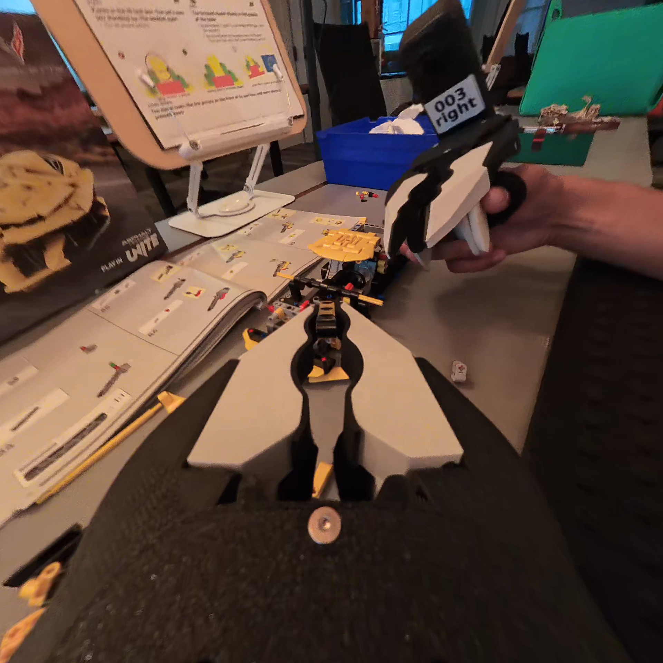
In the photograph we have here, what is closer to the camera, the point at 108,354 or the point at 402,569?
the point at 402,569

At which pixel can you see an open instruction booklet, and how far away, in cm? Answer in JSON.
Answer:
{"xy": [161, 323], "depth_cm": 29.8}

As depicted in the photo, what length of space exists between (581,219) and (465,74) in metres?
0.17

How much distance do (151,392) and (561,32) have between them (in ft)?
5.24

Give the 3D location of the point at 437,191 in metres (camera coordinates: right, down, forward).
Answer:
(0.067, -0.088, 0.176)

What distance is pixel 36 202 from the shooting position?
1.011 ft

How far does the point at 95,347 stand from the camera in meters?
0.29

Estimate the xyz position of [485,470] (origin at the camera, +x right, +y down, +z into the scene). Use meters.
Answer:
(0.035, 0.031, 0.062)

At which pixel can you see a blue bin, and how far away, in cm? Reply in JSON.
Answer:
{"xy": [369, 150], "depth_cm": 55.2}

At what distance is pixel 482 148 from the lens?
192 millimetres

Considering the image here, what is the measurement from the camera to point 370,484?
17.7 centimetres

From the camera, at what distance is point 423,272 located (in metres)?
0.35

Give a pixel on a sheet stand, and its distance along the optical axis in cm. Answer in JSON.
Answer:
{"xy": [201, 71], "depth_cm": 40.0}

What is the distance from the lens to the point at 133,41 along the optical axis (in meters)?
0.35

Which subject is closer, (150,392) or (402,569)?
(402,569)

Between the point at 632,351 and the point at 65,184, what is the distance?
0.58 metres

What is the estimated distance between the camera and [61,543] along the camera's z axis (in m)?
0.16

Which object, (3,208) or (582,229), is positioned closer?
(582,229)

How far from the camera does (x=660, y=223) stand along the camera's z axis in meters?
0.24

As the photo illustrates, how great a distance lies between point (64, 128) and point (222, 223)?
9.10 inches
